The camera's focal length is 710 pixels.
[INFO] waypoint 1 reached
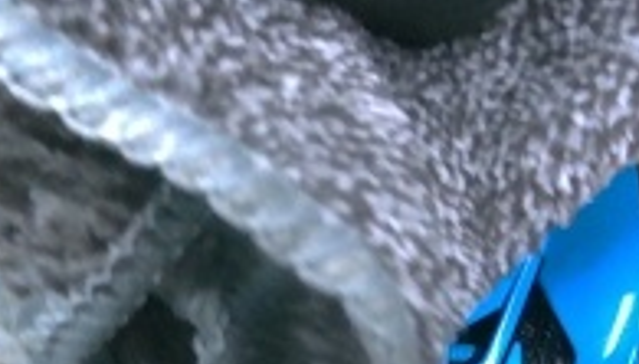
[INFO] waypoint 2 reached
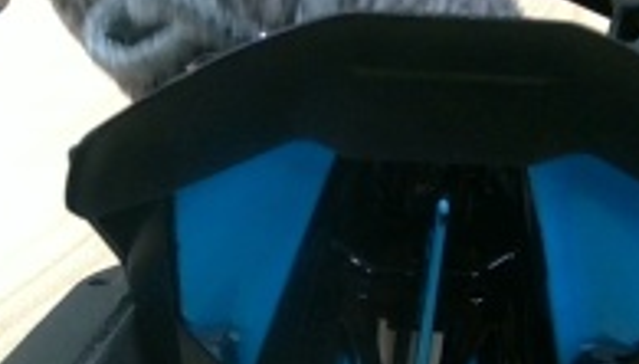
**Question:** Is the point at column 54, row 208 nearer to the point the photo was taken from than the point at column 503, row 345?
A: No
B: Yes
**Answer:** A: No

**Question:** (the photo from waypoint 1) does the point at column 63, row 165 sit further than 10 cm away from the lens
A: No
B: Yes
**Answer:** A: No

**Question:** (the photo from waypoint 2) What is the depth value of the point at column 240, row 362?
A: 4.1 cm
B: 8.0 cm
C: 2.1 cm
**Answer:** B: 8.0 cm

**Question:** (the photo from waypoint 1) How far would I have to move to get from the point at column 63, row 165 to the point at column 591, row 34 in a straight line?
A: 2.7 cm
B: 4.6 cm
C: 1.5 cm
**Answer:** B: 4.6 cm

